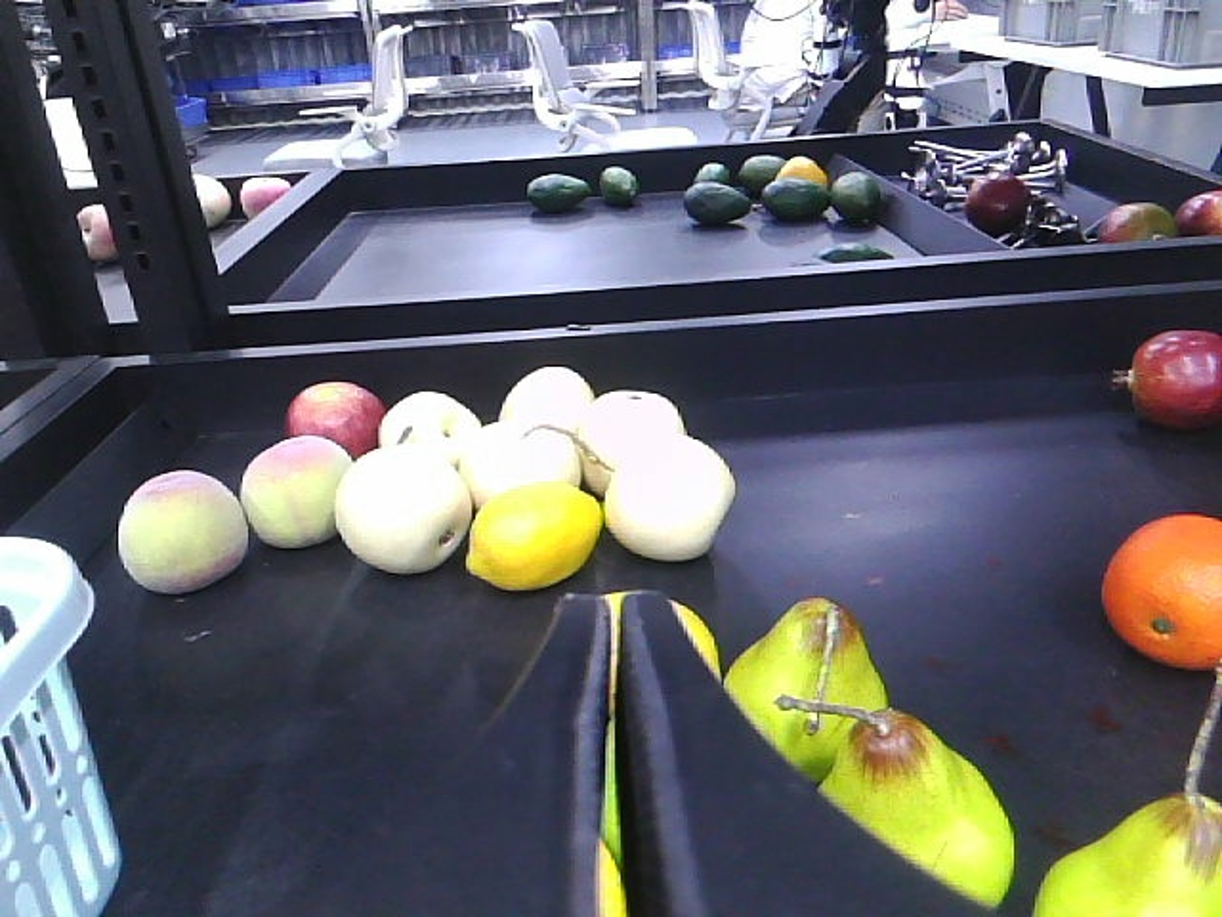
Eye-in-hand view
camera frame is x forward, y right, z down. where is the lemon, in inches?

(22.8, -1.6, 2.4)

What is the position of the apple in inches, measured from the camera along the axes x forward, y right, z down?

(23.5, -5.1, 1.6)

